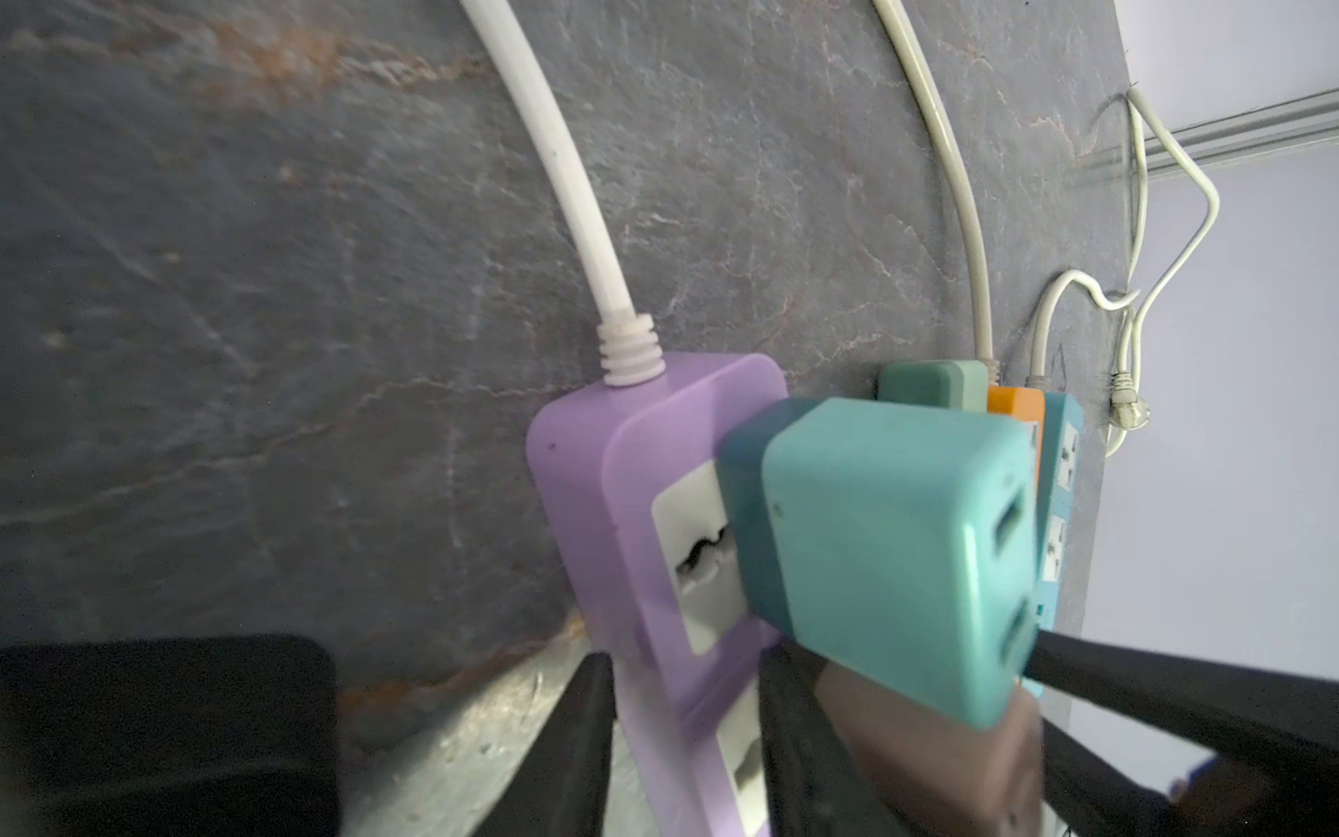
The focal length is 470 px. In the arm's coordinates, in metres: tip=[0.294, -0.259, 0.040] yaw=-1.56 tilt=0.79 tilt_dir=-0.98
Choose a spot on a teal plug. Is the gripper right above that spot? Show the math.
Teal plug: at (895, 486)
Going straight down, the gripper lands at: (674, 683)
Gap right in the image ≈ 0.004 m
Gap up in the image ≈ 0.043 m
Image right, in the arm's axes = (cos(yaw), sin(yaw)) = (cos(-1.56), sin(-1.56)) = (0.011, -1.000)
Image up, in the arm's axes = (-sin(yaw), cos(yaw)) = (1.000, 0.011)
Move = gap right × image right + gap up × image up = 0.004 × (0.011, -1.000) + 0.043 × (1.000, 0.011) = (0.043, -0.004) m
New position = tip + move = (0.294, -0.259) + (0.043, -0.004) = (0.337, -0.263) m
Distance to move = √(0.043² + (-0.004)²) = 0.043 m
Lined up (within 0.02 m)? 0.043 ≥ 0.02, so no
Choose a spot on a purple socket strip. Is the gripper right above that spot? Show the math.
Purple socket strip: at (611, 443)
Going straight down, the gripper lands at: (674, 683)
Gap right in the image ≈ -0.017 m
Gap up in the image ≈ 0.046 m
Image right, in the arm's axes = (cos(yaw), sin(yaw)) = (cos(-1.56), sin(-1.56)) = (0.011, -1.000)
Image up, in the arm's axes = (-sin(yaw), cos(yaw)) = (1.000, 0.011)
Move = gap right × image right + gap up × image up = -0.017 × (0.011, -1.000) + 0.046 × (1.000, 0.011) = (0.046, 0.018) m
New position = tip + move = (0.294, -0.259) + (0.046, 0.018) = (0.340, -0.241) m
Distance to move = √(0.046² + 0.018²) = 0.049 m
Lined up (within 0.02 m)? 0.049 ≥ 0.02, so no
